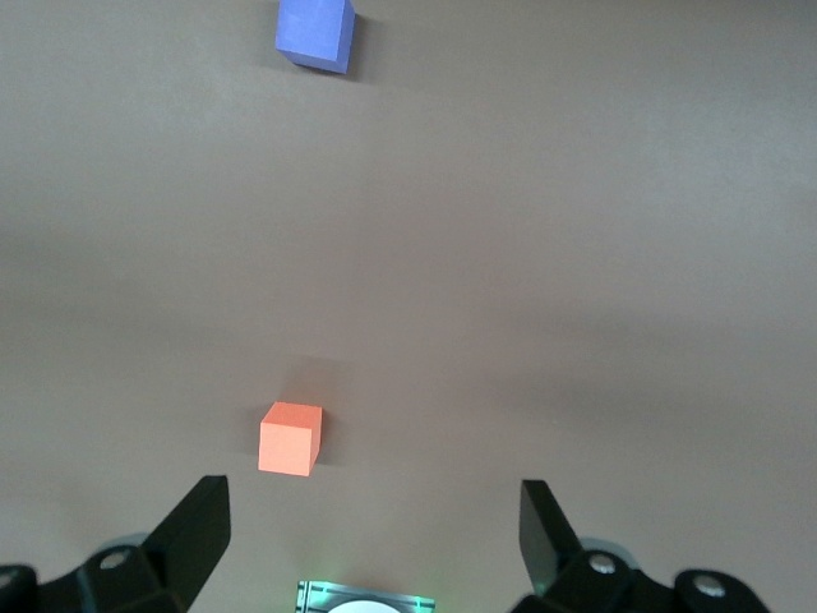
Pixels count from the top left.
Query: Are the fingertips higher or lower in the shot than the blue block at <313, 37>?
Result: Lower.
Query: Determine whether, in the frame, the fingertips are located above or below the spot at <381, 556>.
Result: Above.
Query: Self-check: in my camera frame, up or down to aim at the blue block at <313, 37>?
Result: Up.
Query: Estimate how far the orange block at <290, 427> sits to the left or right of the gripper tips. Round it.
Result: Left 0.13 m.
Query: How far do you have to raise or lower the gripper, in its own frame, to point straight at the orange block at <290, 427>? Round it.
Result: Down 0.12 m.
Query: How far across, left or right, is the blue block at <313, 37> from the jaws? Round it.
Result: Left 0.08 m.
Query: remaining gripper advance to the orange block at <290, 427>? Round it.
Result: 0.40 m.
